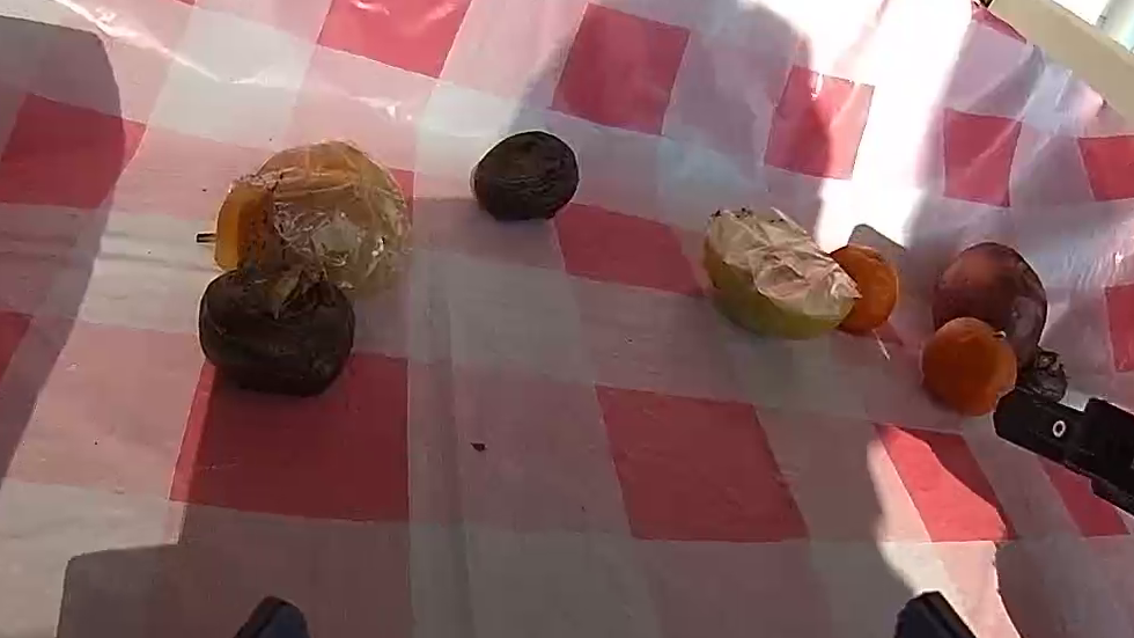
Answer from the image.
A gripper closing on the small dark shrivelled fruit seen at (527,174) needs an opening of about 4.0 centimeters.
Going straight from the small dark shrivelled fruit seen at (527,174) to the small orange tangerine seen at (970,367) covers 19.7 centimeters.
